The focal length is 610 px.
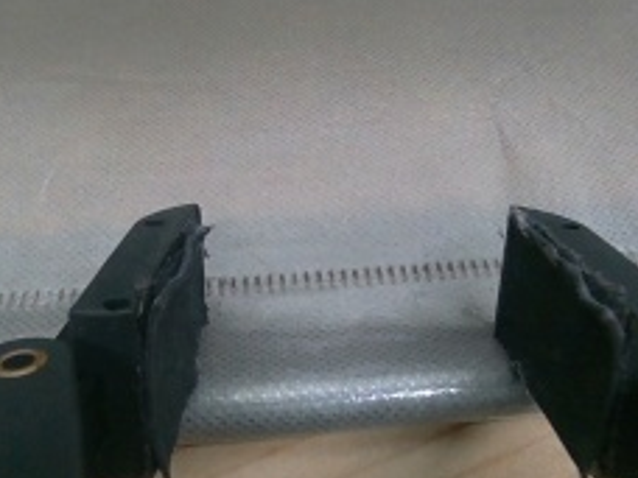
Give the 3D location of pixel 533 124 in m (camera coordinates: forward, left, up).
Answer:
(0.124, -0.043, 0.023)

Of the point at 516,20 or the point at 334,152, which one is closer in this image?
the point at 334,152

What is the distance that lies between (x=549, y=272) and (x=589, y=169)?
0.151 feet

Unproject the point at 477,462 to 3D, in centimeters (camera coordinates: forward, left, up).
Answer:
(9.9, -2.5, -3.6)

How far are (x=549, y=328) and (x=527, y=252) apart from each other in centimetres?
1.1

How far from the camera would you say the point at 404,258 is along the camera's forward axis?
10.2 cm

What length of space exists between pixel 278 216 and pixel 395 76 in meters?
0.055

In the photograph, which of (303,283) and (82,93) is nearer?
(303,283)

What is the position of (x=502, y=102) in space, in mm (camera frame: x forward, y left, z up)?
(128, -38, 29)

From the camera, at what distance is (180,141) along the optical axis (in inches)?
4.55

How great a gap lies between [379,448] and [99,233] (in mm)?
59

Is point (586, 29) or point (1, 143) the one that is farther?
point (586, 29)

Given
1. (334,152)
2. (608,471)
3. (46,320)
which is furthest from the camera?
(334,152)

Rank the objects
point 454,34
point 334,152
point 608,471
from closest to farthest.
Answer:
point 608,471
point 334,152
point 454,34

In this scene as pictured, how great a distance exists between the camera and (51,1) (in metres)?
0.147

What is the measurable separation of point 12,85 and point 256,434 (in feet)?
0.305

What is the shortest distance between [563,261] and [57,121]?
3.76 inches

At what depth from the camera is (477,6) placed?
15.3 centimetres

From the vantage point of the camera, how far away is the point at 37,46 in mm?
139

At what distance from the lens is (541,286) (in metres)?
0.082

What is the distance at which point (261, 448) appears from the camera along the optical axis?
98 mm

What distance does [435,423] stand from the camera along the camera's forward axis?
0.101 metres

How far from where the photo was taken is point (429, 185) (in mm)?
110
